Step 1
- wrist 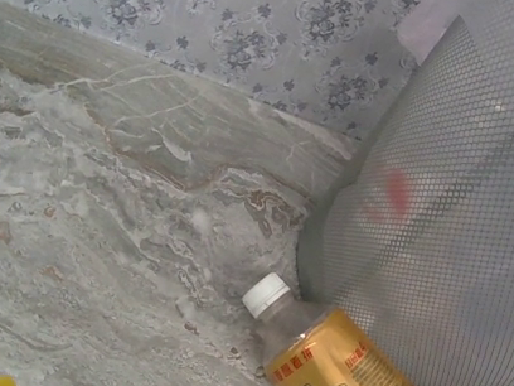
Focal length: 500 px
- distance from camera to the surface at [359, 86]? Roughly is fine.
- 52 centimeters.
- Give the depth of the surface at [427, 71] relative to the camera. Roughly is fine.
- 29 centimeters.
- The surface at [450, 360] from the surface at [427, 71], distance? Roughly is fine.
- 17 centimeters.
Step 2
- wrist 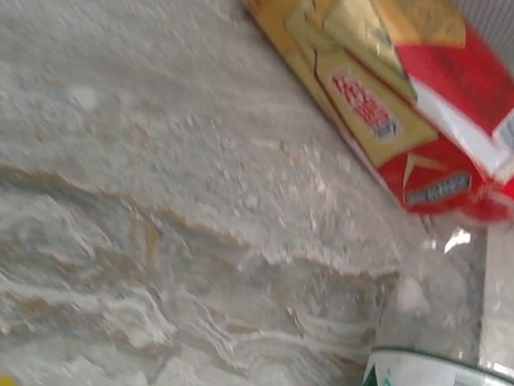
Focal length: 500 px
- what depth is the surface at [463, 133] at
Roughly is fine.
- 20 centimeters.
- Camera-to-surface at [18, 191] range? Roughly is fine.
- 18 centimeters.
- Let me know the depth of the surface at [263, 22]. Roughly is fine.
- 23 centimeters.
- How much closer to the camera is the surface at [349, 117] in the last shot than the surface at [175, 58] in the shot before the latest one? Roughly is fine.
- 27 centimeters.
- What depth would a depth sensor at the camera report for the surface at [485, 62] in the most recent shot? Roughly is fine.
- 21 centimeters.
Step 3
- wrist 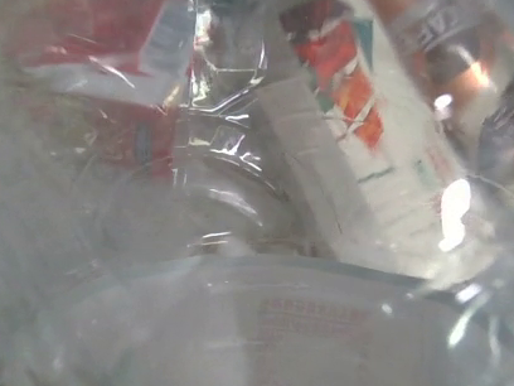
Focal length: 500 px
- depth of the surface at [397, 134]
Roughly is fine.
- 18 centimeters.
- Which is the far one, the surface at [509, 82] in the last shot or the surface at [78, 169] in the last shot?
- The surface at [509, 82] in the last shot.
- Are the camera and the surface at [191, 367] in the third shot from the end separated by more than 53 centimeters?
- No.
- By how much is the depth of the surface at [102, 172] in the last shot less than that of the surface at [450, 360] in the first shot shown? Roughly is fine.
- 9 centimeters.
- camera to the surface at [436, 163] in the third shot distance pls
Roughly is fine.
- 18 centimeters.
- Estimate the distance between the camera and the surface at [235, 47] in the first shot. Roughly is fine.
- 49 centimeters.
